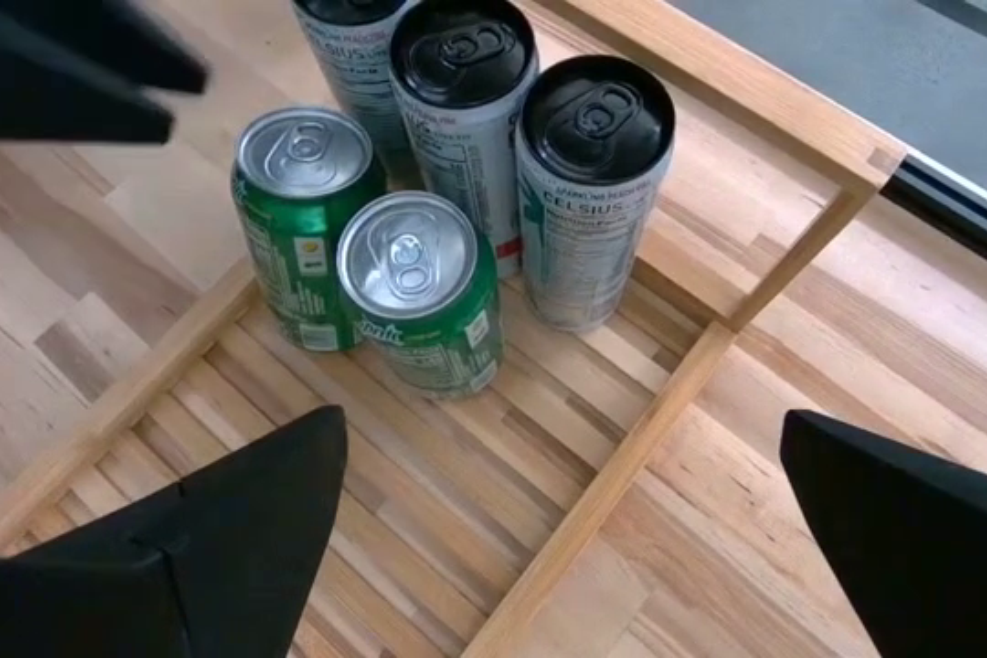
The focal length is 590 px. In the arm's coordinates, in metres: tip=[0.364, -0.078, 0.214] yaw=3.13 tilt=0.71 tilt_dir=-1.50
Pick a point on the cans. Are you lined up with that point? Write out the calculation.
Cans: pixel (406, 256)
Where the gripper would land if lowered straight down: (573, 500)
Error right in the image ≈ -0.062 m
Error up in the image ≈ 0.081 m
Image right, in the arm's axes = (cos(yaw), sin(yaw)) = (cos(3.13), sin(3.13)) = (-1.000, 0.012)
Image up, in the arm's axes = (-sin(yaw), cos(yaw)) = (-0.012, -1.000)
Move = error right · image right + error up · image up = -0.062 · (-1.000, 0.012) + 0.081 · (-0.012, -1.000) = (0.061, -0.082) m
New position = tip + move = (0.364, -0.078) + (0.061, -0.082) = (0.425, -0.160) m
Distance to move = √(0.061² + (-0.082)²) = 0.102 m
Lined up (within 0.02 m)? 0.102 ≥ 0.02, so no
